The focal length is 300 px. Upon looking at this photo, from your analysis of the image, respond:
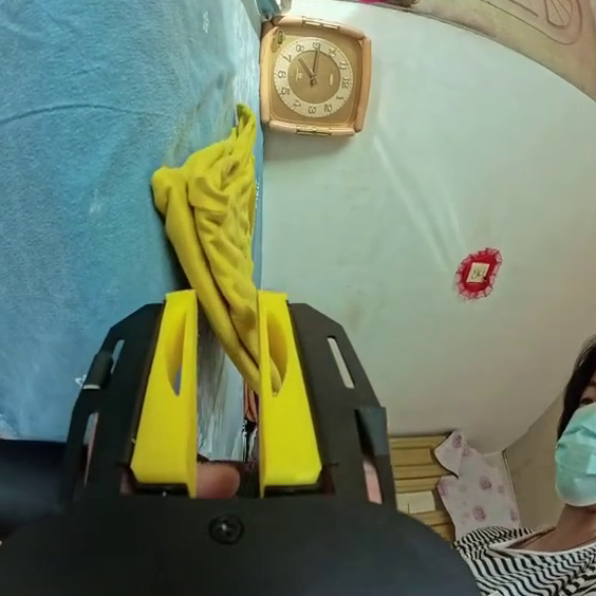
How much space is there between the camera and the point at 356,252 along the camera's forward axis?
1.381m

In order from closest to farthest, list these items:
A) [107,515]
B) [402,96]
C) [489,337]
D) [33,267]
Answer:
[107,515]
[33,267]
[402,96]
[489,337]

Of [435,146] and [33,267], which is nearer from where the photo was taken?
[33,267]

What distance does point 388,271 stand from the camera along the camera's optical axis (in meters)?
1.449

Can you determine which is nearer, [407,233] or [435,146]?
[435,146]

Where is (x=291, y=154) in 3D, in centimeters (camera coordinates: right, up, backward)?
(-0.8, 56.7, -110.9)

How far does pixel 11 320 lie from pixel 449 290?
1.719m

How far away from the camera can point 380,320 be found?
5.336 feet

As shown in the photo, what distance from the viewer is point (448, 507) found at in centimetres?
180.7

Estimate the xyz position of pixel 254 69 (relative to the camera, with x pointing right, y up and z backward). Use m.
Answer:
(-0.085, 0.625, -0.666)

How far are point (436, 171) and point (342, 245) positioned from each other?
1.768ft

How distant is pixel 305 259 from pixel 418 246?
1.800 feet

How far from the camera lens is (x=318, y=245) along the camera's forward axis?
53.34 inches

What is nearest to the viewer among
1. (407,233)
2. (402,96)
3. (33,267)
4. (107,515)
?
(107,515)

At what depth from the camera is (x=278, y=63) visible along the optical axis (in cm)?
82.5

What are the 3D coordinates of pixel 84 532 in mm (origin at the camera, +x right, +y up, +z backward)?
(-38, -46, -35)

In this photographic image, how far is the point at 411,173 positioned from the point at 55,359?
1.339m

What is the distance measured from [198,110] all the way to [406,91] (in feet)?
3.647

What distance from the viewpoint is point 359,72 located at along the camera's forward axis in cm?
89.6

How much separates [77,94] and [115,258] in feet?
0.309

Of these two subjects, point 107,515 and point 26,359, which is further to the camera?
point 26,359

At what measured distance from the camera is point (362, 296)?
1.529m

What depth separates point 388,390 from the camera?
1983 millimetres
